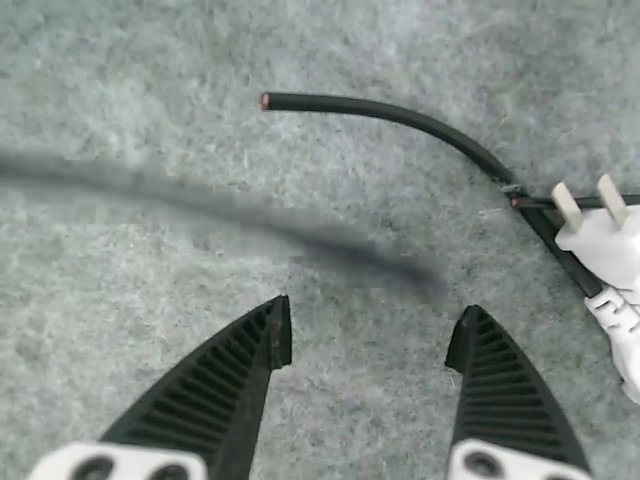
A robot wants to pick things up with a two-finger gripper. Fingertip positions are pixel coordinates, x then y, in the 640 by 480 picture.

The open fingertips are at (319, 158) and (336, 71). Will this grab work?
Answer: Yes

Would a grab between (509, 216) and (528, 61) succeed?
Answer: No

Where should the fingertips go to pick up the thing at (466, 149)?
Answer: [[363, 159], [381, 75]]

